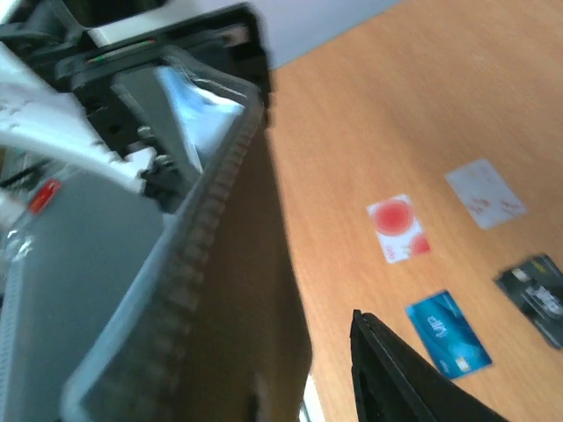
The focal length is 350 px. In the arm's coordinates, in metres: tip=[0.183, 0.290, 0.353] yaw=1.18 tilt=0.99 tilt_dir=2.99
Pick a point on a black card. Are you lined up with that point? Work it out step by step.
Black card: at (537, 294)
Going straight down, the gripper lands at: (387, 378)
Error right in the image ≈ 0.164 m
Error up in the image ≈ 0.077 m
Image right, in the arm's axes = (cos(yaw), sin(yaw)) = (cos(1.18), sin(1.18)) = (0.381, 0.925)
Image up, in the arm's axes = (-sin(yaw), cos(yaw)) = (-0.925, 0.381)
Move = error right · image right + error up · image up = 0.164 · (0.381, 0.925) + 0.077 · (-0.925, 0.381) = (-0.009, 0.181) m
New position = tip + move = (0.183, 0.290) + (-0.009, 0.181) = (0.174, 0.471) m
Length of the move = √((-0.009)² + 0.181²) = 0.181 m
Lined up (within 0.02 m)? 0.181 ≥ 0.02, so no
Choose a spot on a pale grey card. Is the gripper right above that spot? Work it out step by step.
Pale grey card: at (484, 193)
Going straight down, the gripper lands at: (387, 378)
Error right in the image ≈ 0.145 m
Error up in the image ≈ 0.204 m
Image right, in the arm's axes = (cos(yaw), sin(yaw)) = (cos(1.18), sin(1.18)) = (0.381, 0.925)
Image up, in the arm's axes = (-sin(yaw), cos(yaw)) = (-0.925, 0.381)
Move = error right · image right + error up · image up = 0.145 · (0.381, 0.925) + 0.204 · (-0.925, 0.381) = (-0.133, 0.212) m
New position = tip + move = (0.183, 0.290) + (-0.133, 0.212) = (0.050, 0.502) m
Length of the move = √((-0.133)² + 0.212²) = 0.250 m
Lined up (within 0.02 m)? 0.250 ≥ 0.02, so no
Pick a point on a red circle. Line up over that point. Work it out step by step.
Red circle: at (397, 229)
Going straight down, the gripper lands at: (387, 378)
Error right in the image ≈ 0.036 m
Error up in the image ≈ 0.174 m
Image right, in the arm's axes = (cos(yaw), sin(yaw)) = (cos(1.18), sin(1.18)) = (0.381, 0.925)
Image up, in the arm's axes = (-sin(yaw), cos(yaw)) = (-0.925, 0.381)
Move = error right · image right + error up · image up = 0.036 · (0.381, 0.925) + 0.174 · (-0.925, 0.381) = (-0.147, 0.100) m
New position = tip + move = (0.183, 0.290) + (-0.147, 0.100) = (0.036, 0.390) m
Length of the move = √((-0.147)² + 0.100²) = 0.178 m
Lined up before moving (within 0.02 m)? 0.178 ≥ 0.02, so no
